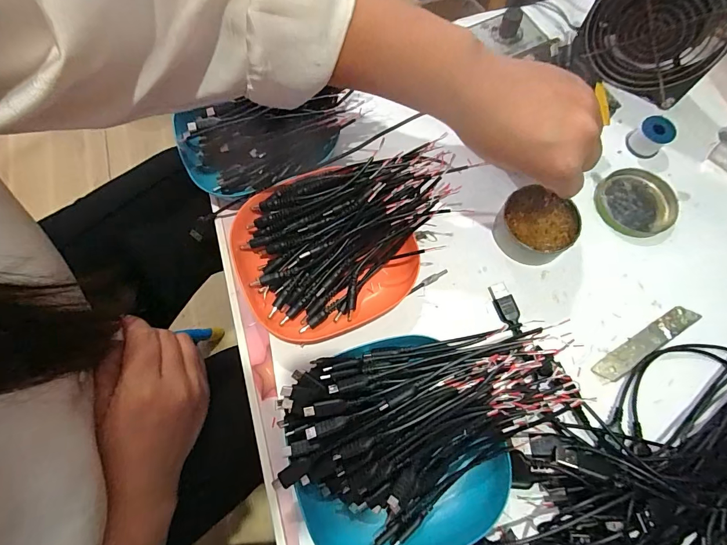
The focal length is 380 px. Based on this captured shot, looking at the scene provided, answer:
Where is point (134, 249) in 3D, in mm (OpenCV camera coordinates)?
(-232, -23, 389)

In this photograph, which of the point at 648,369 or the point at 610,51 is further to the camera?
the point at 610,51

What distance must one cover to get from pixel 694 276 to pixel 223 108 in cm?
44.5

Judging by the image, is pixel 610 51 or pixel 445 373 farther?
pixel 610 51

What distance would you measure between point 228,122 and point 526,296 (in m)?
0.307

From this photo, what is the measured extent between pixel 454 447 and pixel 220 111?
1.138 ft

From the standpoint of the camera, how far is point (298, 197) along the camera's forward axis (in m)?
0.319

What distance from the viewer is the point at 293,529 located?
0.268m

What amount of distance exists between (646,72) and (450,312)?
0.312 metres

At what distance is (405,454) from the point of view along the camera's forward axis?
0.831 ft

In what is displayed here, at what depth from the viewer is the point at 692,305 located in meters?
0.320

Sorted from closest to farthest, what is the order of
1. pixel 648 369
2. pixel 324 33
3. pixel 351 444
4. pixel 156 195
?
pixel 324 33
pixel 351 444
pixel 648 369
pixel 156 195

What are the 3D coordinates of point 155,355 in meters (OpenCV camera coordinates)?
(-0.151, 0.060, 0.278)

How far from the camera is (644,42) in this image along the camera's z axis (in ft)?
1.165

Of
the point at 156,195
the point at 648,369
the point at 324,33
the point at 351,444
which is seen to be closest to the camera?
the point at 324,33

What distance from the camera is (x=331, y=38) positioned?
0.226 meters

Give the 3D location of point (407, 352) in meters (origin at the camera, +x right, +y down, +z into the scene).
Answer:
(0.032, 0.058, 0.278)

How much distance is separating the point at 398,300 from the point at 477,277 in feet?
0.238

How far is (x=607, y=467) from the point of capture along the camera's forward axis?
0.831ft

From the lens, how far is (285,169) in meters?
0.354

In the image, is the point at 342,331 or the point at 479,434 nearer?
the point at 479,434

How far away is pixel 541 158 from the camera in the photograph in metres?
0.244

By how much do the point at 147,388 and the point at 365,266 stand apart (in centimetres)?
18.0
